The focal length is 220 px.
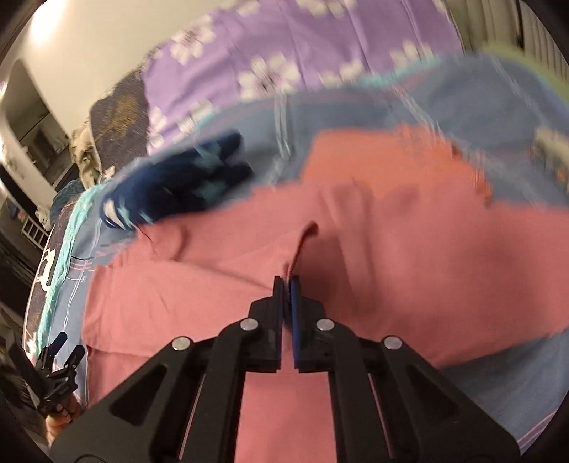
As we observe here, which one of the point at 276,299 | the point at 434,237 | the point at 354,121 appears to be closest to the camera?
the point at 276,299

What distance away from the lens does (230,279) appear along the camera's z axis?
176 mm

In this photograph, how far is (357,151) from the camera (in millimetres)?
241

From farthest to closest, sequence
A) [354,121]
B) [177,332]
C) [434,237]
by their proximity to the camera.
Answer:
[354,121] > [177,332] > [434,237]

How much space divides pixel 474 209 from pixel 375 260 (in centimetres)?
8.5

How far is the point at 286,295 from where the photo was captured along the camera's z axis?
0.113 m

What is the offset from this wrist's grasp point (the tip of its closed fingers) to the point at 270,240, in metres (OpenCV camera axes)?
(-0.015, -0.024, 0.065)

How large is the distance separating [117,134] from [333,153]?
1.181 m

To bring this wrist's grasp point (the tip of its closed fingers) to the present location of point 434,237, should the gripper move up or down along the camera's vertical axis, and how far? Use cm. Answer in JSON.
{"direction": "up", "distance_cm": 2.9}

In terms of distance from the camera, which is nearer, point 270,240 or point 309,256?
point 309,256

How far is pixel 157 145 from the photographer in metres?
0.789

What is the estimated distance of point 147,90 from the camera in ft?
2.418

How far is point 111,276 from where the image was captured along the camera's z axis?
0.268 metres

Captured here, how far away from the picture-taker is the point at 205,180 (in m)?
0.294

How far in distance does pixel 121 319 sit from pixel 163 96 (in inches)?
37.31

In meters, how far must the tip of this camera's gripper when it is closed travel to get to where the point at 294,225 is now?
0.071

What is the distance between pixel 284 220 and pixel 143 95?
42.43 inches

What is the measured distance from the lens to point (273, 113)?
1.411ft

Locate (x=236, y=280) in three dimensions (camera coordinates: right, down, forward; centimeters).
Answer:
(-4.1, 4.4, 17.2)

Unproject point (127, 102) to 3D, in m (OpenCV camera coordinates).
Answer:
(-0.811, -0.634, 0.762)

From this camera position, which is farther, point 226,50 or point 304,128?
point 226,50

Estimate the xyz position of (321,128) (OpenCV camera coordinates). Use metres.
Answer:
(0.071, -0.198, 0.407)

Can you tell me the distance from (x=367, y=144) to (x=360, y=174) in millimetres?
69

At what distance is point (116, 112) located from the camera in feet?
2.574

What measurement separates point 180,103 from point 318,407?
1.016 m

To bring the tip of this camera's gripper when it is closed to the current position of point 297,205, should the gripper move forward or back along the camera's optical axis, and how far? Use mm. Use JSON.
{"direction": "forward", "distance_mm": 72}

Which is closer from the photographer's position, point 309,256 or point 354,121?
point 309,256
